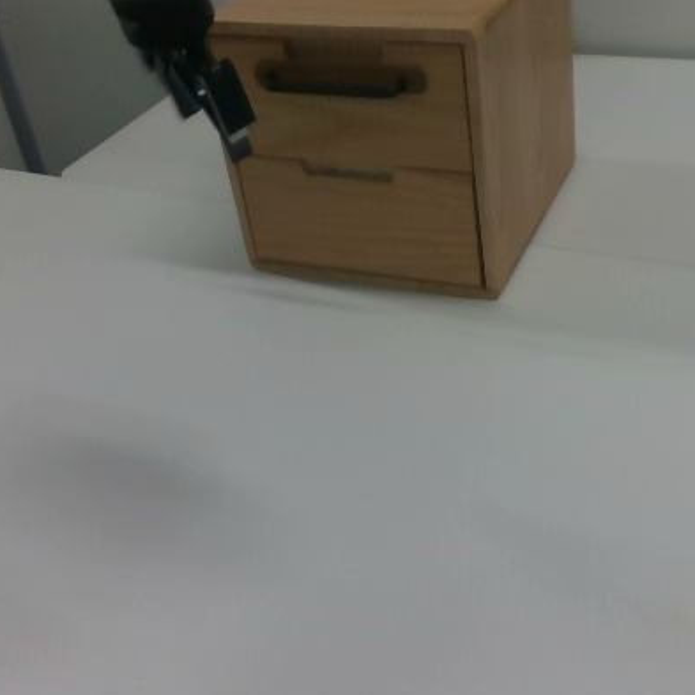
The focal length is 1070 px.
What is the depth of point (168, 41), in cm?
84.2
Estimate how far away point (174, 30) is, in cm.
83.6
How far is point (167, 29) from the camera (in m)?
0.834
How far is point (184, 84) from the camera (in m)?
0.878
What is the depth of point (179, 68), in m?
0.876
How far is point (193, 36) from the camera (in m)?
0.847
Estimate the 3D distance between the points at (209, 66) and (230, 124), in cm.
4.9
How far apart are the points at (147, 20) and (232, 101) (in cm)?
9.0
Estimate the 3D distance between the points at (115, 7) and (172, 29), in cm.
4.7
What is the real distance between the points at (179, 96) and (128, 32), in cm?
12.1
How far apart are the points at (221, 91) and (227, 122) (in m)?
0.027
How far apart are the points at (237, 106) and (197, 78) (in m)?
0.041
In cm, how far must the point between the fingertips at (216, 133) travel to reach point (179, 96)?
5.0
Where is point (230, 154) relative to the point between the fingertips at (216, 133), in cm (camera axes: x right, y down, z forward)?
1.9, 2.4, -4.1
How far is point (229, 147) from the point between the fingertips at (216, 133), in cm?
5.3
